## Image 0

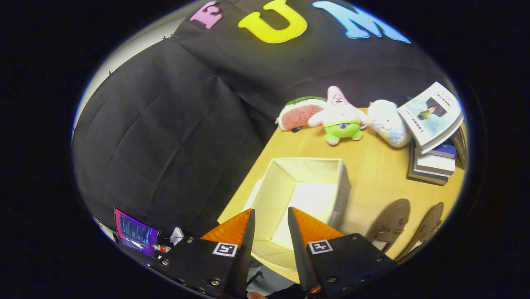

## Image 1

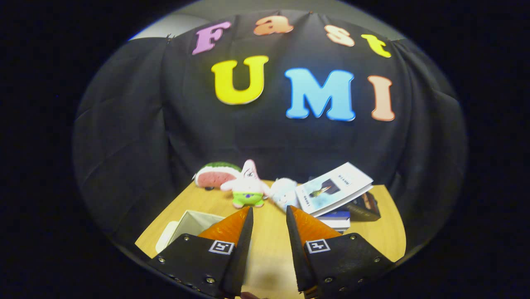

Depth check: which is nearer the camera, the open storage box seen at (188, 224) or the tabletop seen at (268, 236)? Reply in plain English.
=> The nearer to the camera, of the open storage box seen at (188, 224) and the tabletop seen at (268, 236), is the open storage box.
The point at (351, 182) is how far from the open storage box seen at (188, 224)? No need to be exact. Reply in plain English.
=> The segment joining the open storage box seen at (188, 224) and the point at (351, 182) has a length of 57 cm.
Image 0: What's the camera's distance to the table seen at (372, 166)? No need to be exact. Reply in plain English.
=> The table seen at (372, 166) has a depth from the camera of 33 cm.
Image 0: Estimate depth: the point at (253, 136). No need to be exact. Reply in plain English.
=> The point at (253, 136) is at a depth of 110 cm.
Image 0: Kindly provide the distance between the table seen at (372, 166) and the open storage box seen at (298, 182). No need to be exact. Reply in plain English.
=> The estimated distance from the open storage box seen at (298, 182) to the table seen at (372, 166) is 26 cm.
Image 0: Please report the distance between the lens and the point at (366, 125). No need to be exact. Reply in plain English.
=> Measured from the camera, the point at (366, 125) is 39 cm away.
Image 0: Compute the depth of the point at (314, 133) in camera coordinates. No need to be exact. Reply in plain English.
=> In camera coordinates, the point at (314, 133) has a depth of 58 cm.
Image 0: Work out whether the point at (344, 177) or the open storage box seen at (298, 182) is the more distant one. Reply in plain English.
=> In terms of distance to the camera, between the point at (344, 177) and the open storage box seen at (298, 182) the larger belongs to the open storage box seen at (298, 182).
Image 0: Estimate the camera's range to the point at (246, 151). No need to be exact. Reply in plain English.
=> Looking through the camera, the point at (246, 151) is about 107 cm away.
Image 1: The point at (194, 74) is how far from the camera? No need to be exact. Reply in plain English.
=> Looking through the camera, the point at (194, 74) is about 64 cm away.
